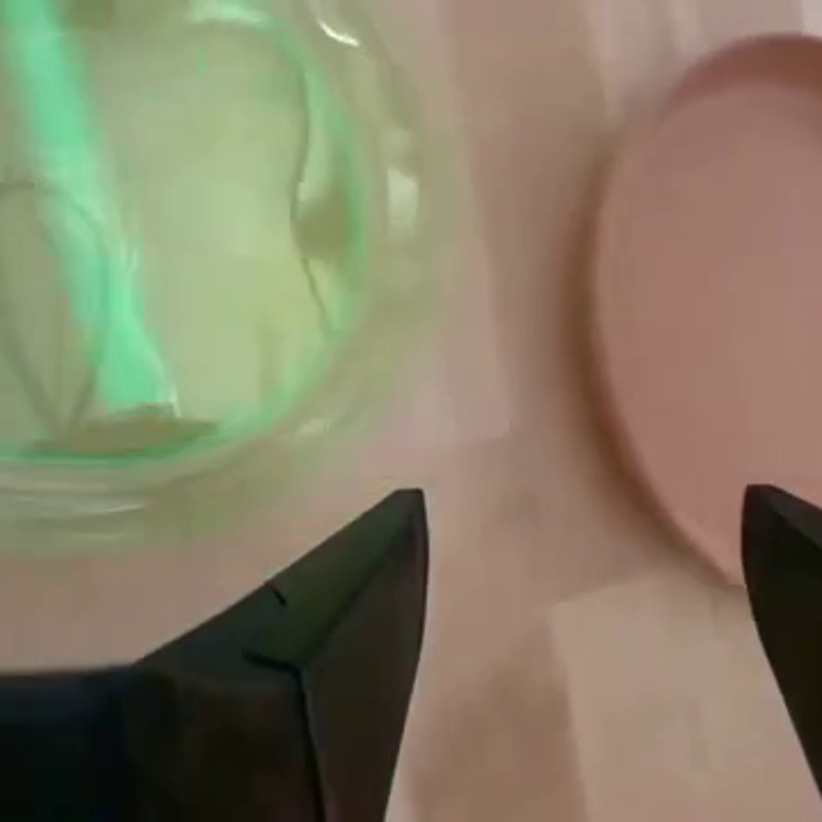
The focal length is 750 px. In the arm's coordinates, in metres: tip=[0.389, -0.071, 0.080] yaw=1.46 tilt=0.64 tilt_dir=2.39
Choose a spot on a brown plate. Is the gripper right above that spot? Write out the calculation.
Brown plate: pixel (811, 368)
Going straight down, the gripper lands at: (412, 530)
Error right in the image ≈ 0.141 m
Error up in the image ≈ 0.054 m
Image right, in the arm's axes = (cos(yaw), sin(yaw)) = (cos(1.46), sin(1.46)) = (0.111, 0.994)
Image up, in the arm's axes = (-sin(yaw), cos(yaw)) = (-0.994, 0.111)
Move = error right × image right + error up × image up = 0.141 × (0.111, 0.994) + 0.054 × (-0.994, 0.111) = (-0.038, 0.146) m
New position = tip + move = (0.389, -0.071) + (-0.038, 0.146) = (0.351, 0.075) m
Length of the move = √((-0.038)² + 0.146²) = 0.151 m
Lined up (within 0.02 m)? 0.151 ≥ 0.02, so no
